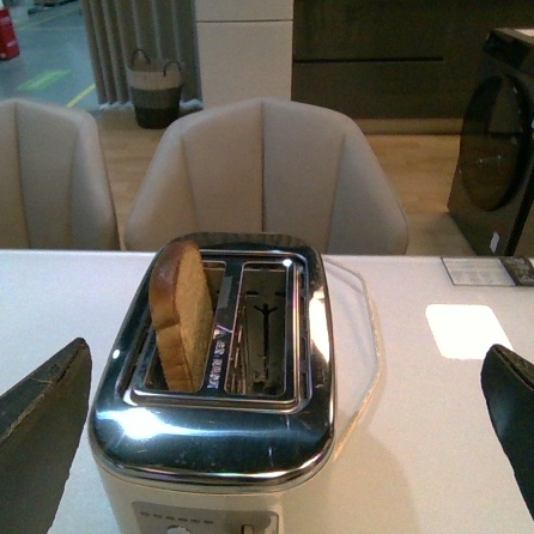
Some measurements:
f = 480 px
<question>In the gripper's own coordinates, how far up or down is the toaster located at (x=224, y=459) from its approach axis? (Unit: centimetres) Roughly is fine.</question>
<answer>Down by 16 cm</answer>
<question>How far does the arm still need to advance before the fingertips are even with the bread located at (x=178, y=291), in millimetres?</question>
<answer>Approx. 193 mm</answer>
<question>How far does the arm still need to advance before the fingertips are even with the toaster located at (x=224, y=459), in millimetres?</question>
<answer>Approx. 93 mm</answer>
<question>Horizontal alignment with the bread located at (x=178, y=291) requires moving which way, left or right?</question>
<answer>Left</answer>
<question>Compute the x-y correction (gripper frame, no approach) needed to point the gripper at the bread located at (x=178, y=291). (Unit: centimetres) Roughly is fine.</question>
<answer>Left by 5 cm, down by 12 cm</answer>
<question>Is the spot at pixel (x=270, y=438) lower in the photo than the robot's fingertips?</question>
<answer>Yes</answer>
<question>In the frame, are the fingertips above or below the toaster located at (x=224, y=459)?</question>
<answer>Above</answer>
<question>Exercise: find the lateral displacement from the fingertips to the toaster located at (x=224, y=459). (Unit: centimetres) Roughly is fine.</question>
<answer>Left by 2 cm</answer>
